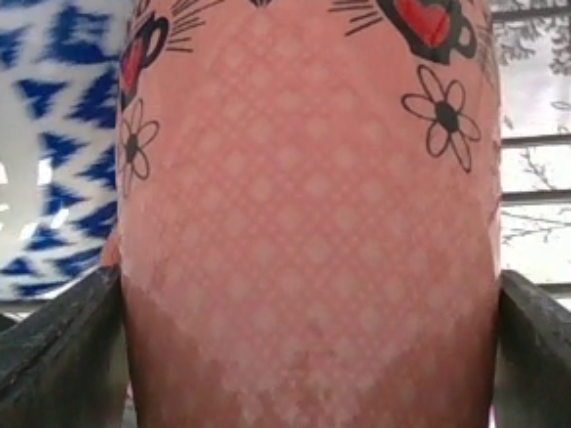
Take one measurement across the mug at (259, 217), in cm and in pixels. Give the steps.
True size ≈ 5.6 cm
Opposite edges: (121, 215), (498, 223)
Size in the image = √((498 − 121)² + (223 − 215)²) = 377 px
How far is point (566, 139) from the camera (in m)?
0.22
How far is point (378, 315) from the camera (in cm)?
10.9
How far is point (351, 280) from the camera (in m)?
0.11
